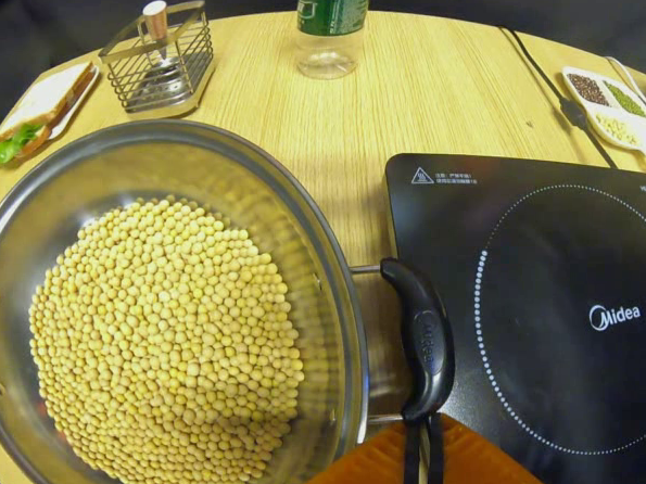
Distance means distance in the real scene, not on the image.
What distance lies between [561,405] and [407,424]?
88 millimetres

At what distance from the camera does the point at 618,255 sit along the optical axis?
0.162 metres

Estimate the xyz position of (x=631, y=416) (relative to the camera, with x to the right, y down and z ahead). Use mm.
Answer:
(169, 116, 115)

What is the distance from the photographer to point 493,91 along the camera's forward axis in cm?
31.3

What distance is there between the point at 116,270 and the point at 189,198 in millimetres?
78

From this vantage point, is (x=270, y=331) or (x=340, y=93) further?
(x=340, y=93)

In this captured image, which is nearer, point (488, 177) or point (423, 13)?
point (488, 177)

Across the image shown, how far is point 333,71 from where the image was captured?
30.1 cm

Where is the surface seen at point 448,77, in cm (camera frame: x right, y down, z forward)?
(12.5, -20.8, 32.3)

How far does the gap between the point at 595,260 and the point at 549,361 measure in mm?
81

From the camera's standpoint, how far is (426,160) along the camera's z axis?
20.3 cm

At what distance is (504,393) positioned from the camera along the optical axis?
0.135 m

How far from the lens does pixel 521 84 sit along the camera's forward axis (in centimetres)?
31.9

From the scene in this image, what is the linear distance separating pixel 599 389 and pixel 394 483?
0.138 metres

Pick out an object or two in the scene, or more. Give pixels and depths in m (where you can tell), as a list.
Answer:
- black induction cooktop (587, 320): 0.147 m
- plate (70, 114)
- wire holder (162, 60)
- steel pot (45, 223)

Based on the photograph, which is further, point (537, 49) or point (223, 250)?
point (537, 49)

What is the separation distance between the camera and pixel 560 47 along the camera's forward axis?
36.7 centimetres

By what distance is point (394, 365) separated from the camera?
0.615ft
